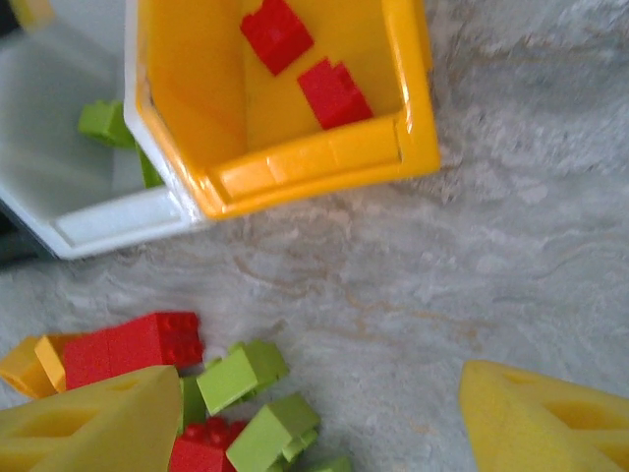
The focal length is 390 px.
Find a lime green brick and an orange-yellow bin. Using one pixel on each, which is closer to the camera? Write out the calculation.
Lime green brick: at (232, 379), depth: about 18.2 cm
Orange-yellow bin: at (239, 133), depth: about 22.7 cm
Comparison: 18.2 < 22.7
Answer: lime green brick
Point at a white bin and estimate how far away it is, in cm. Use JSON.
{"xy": [77, 192], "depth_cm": 25.6}
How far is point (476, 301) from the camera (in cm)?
17.4
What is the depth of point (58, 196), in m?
0.243
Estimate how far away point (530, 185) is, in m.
0.174
